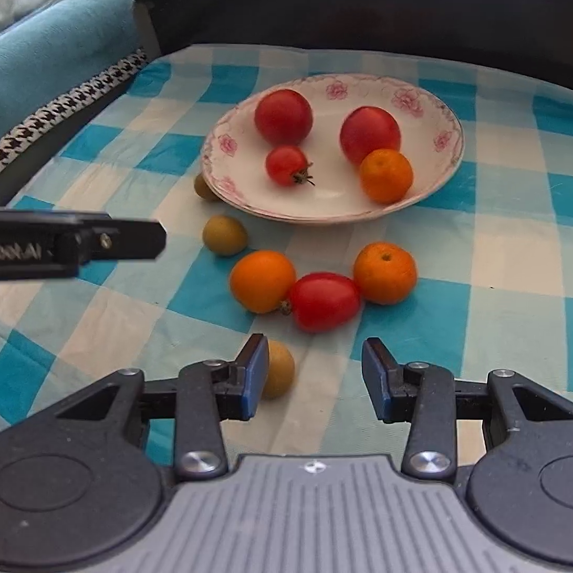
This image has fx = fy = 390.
distance from the oblong tomato located at (x=324, y=301) to the checked desk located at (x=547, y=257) - 13.8 cm
which nearer the floral plate or the checked desk - the checked desk
the oblong tomato distance from viewpoint - 18.7 cm
the oblong tomato aperture needed - 3.5 cm
